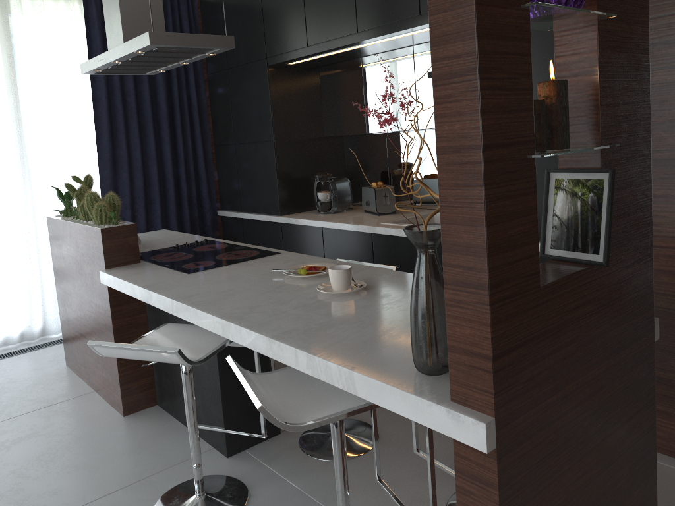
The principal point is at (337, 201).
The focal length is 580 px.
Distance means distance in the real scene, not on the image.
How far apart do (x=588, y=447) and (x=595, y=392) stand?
0.13 meters

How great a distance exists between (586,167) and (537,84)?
27cm

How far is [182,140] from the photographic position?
4.84 metres

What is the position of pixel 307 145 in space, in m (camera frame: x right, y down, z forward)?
(-0.23, -0.43, 4.49)

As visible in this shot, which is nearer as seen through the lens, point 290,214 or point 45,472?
point 45,472

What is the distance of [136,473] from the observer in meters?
2.41

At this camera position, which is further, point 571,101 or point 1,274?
point 1,274

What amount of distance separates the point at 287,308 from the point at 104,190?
3.04 metres

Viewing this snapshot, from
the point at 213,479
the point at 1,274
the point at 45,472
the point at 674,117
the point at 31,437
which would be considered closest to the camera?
the point at 674,117

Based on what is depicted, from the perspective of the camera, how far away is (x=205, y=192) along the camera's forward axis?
16.5 feet

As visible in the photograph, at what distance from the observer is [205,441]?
262 cm

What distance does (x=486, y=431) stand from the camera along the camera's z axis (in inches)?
43.4

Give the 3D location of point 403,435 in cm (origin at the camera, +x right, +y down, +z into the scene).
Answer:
(29, 103, 255)

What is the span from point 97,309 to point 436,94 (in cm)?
251

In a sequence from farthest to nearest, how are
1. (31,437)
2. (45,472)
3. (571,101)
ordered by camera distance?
(31,437), (45,472), (571,101)

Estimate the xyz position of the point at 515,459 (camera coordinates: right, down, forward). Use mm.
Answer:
(356, 519, 1168)

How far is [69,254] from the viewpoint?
332 cm

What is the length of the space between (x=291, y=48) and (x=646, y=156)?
113 inches

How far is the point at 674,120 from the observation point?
6.81 feet

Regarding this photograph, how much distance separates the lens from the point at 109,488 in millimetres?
2316

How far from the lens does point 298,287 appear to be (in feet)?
7.28

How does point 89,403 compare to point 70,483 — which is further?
point 89,403

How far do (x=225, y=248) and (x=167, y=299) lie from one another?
96cm
